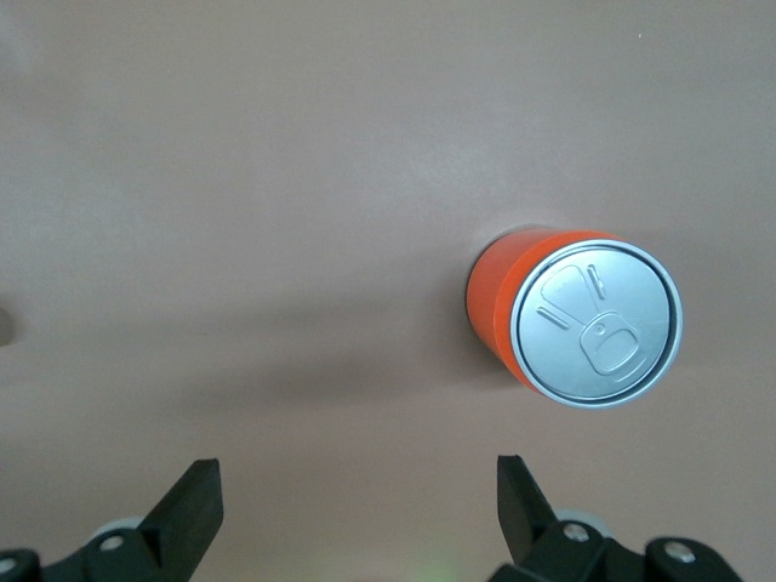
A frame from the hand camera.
Input: How far forward must the end effector still travel before its fingertips draw even with the orange can at [570, 321]? Round it. Spell it out.
Output: Twenty-eight centimetres.
Input: What lateral offset separates the orange can at [570, 321] from the gripper's fingertips? Round it. Spell it out.
Output: Right by eighteen centimetres.
